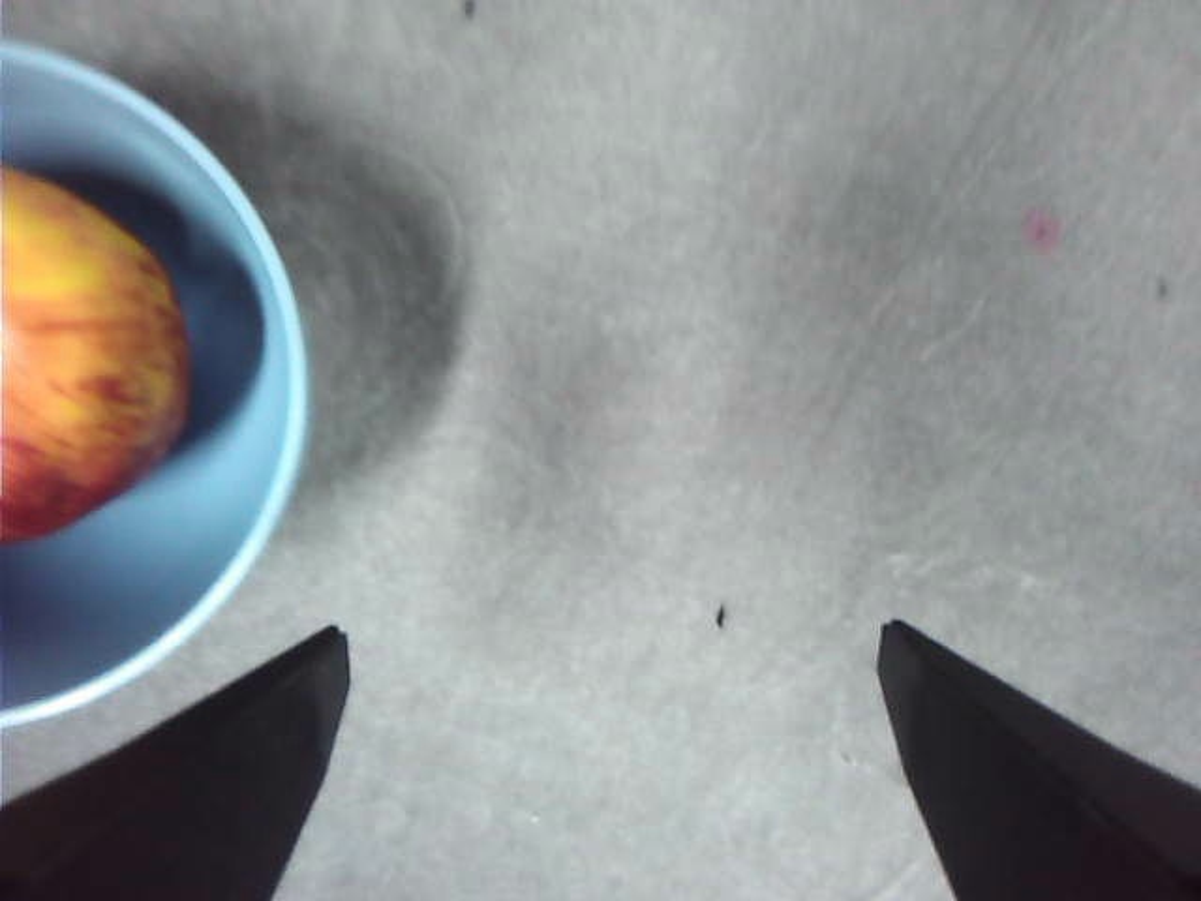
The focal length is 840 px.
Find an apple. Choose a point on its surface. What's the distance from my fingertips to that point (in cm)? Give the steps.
Where the fingertips would meet: at (622, 651), depth ≈ 12.3 cm
Apple: at (74, 348), depth ≈ 14.1 cm
Ahead = object depth − fingertip depth = 14.1 − 12.3 = 1.8 cm
Right of the fingertips ≈ -9.1 cm
Down from the fingertips ≈ -4.6 cm
Distance = √(ahead² + right² + down²) = √(1.8² + (-9.1)² + (-4.6)²) = 10.4 cm
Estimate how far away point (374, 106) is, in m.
0.207
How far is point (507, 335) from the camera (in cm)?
21.1
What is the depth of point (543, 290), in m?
0.212
